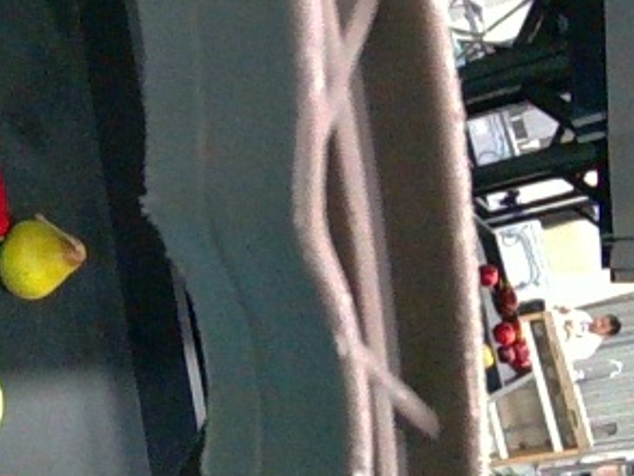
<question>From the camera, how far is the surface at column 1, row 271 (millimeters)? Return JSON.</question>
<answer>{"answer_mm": 749}</answer>
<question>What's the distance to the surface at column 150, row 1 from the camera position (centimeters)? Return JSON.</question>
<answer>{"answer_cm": 6.3}</answer>
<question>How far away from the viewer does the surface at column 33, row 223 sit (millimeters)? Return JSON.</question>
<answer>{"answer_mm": 760}</answer>
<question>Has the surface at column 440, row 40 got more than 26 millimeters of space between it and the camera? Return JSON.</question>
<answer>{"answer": true}</answer>
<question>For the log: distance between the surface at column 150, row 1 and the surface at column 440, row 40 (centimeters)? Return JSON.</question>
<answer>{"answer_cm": 2.2}</answer>
